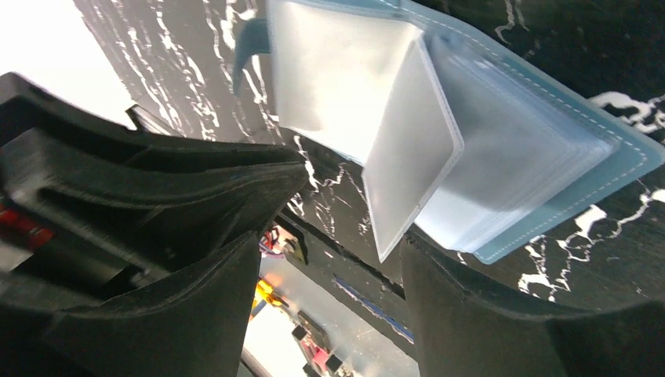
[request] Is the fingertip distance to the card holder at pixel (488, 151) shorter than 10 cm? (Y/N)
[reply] Y
